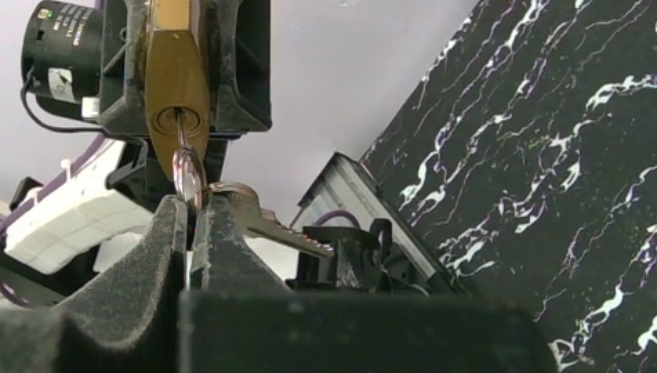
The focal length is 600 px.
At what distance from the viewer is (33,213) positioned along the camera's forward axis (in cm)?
46.1

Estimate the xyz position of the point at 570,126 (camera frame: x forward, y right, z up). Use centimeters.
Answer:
(56.2, 20.8, 5.4)

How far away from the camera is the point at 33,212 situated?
46.3 centimetres

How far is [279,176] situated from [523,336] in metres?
0.806

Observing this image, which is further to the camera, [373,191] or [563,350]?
[373,191]

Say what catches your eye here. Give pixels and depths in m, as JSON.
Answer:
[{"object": "key", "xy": [188, 174], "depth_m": 0.150}]

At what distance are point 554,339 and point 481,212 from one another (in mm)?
145

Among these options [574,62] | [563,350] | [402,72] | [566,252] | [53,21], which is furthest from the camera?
[402,72]

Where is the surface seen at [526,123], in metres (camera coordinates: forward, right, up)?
(0.604, 0.184, 0.061)

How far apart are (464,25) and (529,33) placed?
11.2 centimetres

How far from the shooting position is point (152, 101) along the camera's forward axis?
0.508 ft

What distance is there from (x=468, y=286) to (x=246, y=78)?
396 millimetres

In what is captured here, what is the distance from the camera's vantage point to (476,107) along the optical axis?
2.198 feet

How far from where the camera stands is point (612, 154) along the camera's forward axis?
0.519 meters

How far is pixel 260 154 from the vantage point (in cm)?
81.3

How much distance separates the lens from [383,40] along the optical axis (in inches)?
30.98

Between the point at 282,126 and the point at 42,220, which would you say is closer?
the point at 42,220

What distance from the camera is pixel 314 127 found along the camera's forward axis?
0.817m
